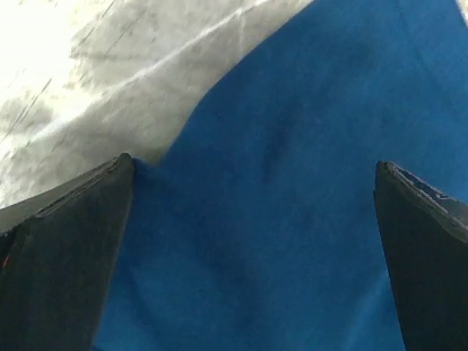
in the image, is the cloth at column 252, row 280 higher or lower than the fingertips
Lower
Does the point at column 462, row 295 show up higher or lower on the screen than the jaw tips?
Lower
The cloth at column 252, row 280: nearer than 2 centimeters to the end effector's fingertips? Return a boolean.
False
